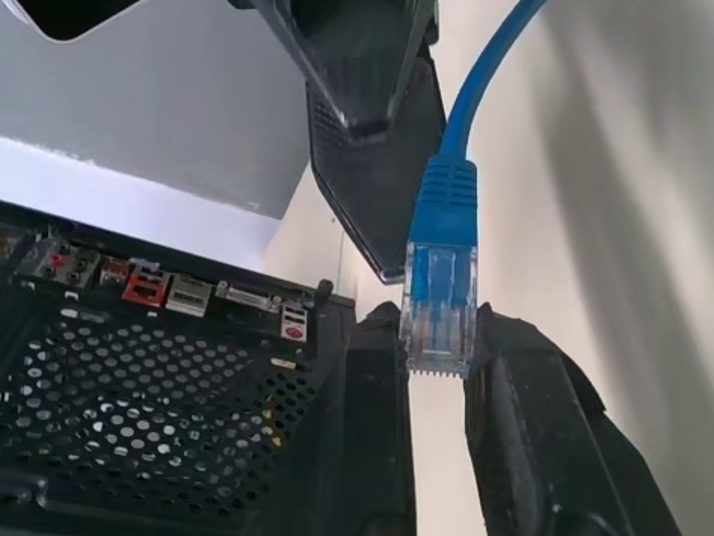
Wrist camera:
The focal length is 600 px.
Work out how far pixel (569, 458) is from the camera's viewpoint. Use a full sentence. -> Looking through the camera, pixel (569, 458) is about 6.2 cm away.
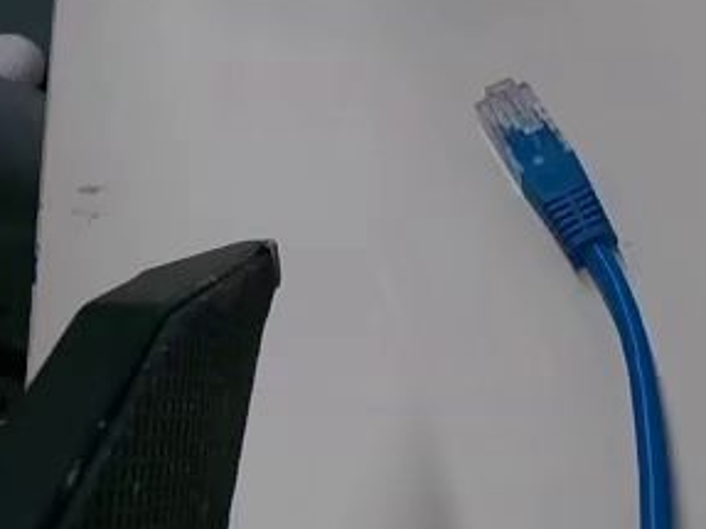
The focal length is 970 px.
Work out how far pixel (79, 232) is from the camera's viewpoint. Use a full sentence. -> Looking through the camera, pixel (79, 232) is about 20.5 cm away.
